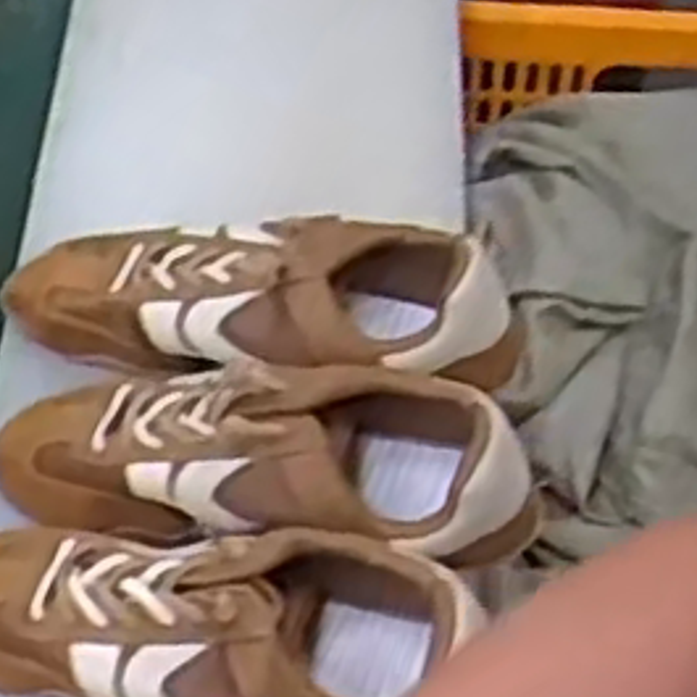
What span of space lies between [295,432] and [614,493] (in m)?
0.229

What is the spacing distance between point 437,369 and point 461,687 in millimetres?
340

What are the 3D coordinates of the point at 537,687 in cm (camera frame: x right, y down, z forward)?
(4.7, 8.5, 39.8)

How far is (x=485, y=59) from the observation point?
46.76 inches

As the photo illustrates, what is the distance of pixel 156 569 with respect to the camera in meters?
0.643

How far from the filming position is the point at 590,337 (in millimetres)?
911

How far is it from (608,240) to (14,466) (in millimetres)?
392

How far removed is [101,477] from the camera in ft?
2.304

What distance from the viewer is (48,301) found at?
776mm

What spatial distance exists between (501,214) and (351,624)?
1.118ft

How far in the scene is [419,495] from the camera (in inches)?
29.46

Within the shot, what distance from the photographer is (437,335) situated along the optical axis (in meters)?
0.724

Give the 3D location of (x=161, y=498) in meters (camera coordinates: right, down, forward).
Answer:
(-0.083, 0.067, 0.693)

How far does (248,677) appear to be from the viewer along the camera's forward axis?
1.999ft

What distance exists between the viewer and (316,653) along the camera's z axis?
2.277 feet

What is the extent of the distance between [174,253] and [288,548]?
0.197 metres

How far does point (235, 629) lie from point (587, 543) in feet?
0.935

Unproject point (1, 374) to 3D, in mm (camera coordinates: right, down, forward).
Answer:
(-182, 14, 808)
